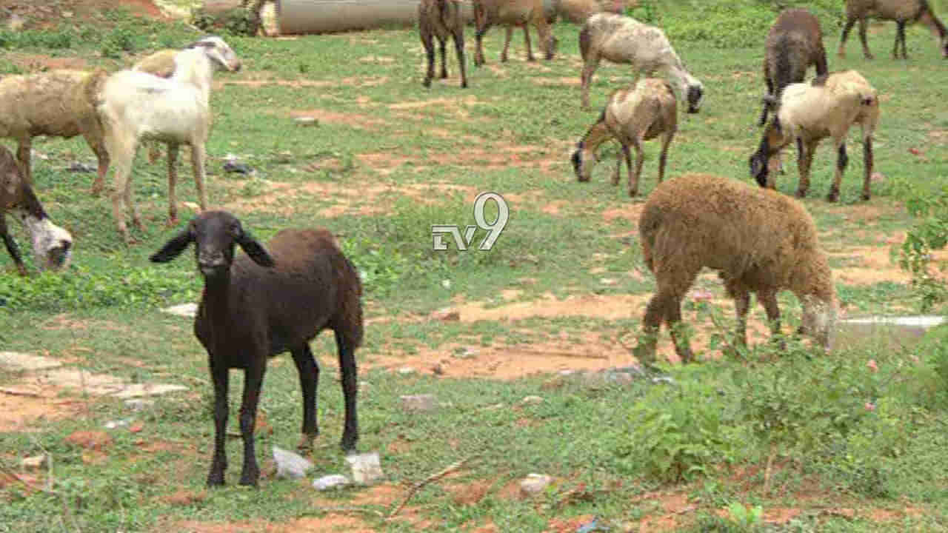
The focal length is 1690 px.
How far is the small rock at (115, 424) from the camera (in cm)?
910.2
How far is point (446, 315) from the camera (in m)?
12.30
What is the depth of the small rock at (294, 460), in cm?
821.1
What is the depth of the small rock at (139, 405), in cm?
950.0
